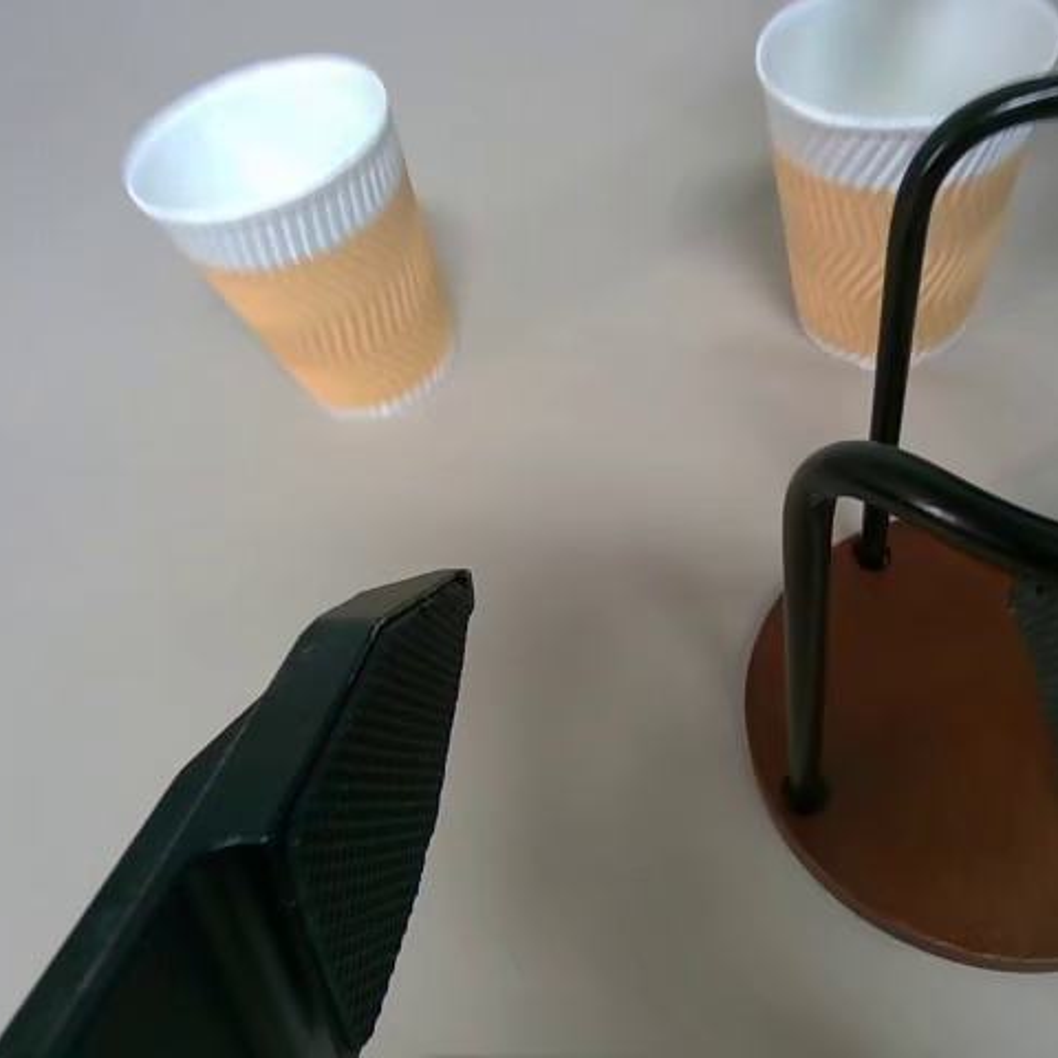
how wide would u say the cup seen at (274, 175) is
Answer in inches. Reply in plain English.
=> From the image, the width of the cup seen at (274, 175) is estimated at 2.5 inches.
